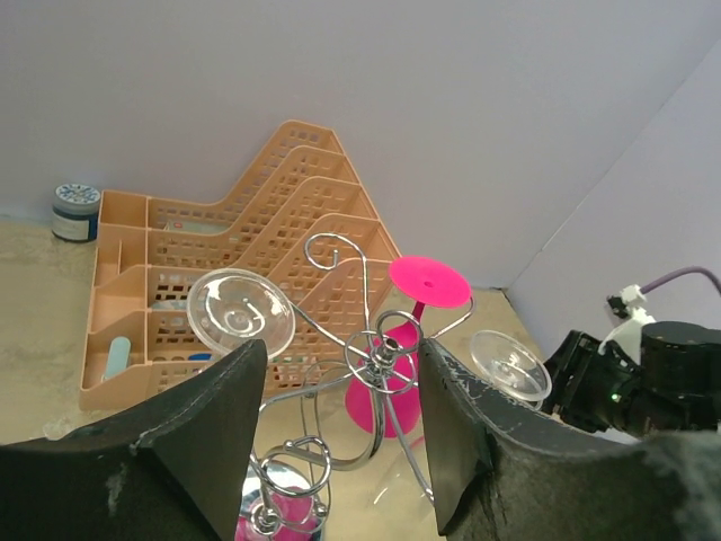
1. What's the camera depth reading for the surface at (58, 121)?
611 mm.
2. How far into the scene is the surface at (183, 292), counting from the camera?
650 mm.
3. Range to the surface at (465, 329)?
944 mm.
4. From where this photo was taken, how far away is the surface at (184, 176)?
716 mm.
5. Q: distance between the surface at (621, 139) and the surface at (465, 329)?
511 mm.
